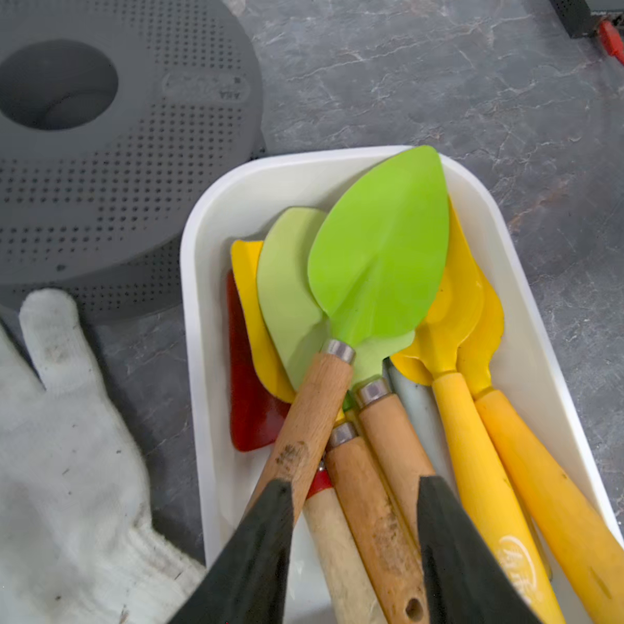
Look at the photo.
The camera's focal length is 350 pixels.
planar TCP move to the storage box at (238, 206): 55 millimetres to the left; 49 millimetres up
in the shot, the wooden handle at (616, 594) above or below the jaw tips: below
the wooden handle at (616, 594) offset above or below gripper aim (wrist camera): 64 millimetres down
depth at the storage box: 173 millimetres
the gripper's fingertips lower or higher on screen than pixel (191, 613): higher
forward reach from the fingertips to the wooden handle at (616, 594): 8 millimetres
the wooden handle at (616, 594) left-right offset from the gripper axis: 101 millimetres to the right
